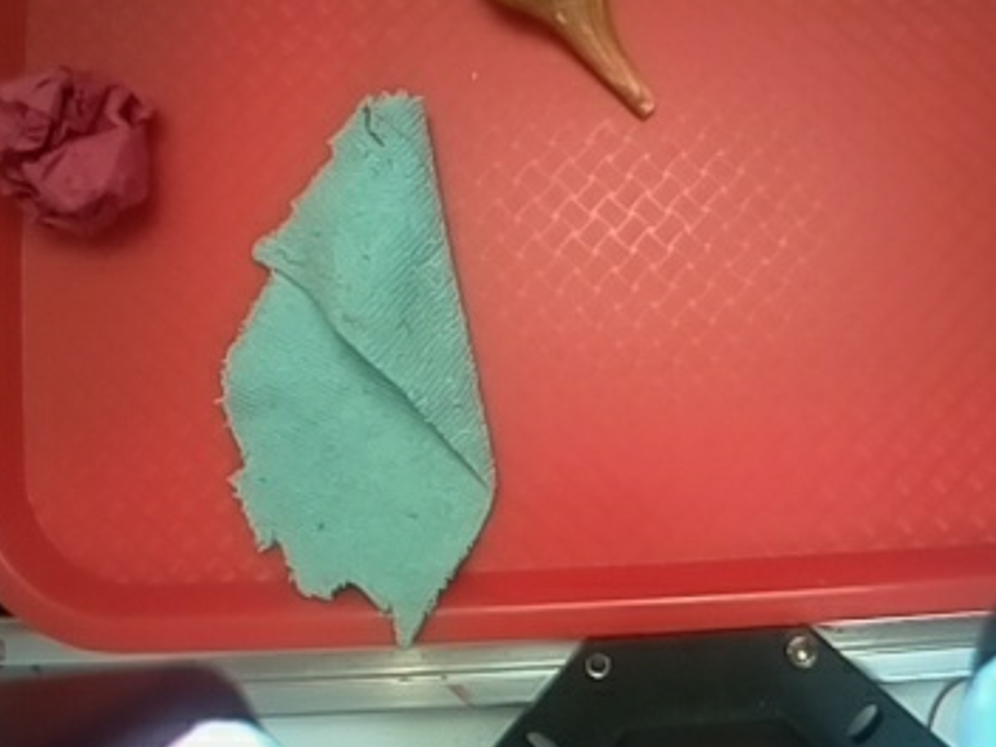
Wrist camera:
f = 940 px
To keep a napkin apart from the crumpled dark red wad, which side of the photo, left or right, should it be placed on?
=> right
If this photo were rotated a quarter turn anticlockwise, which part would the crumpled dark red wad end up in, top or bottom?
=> bottom
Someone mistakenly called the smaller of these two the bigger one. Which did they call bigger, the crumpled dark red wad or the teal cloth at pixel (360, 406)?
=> the crumpled dark red wad
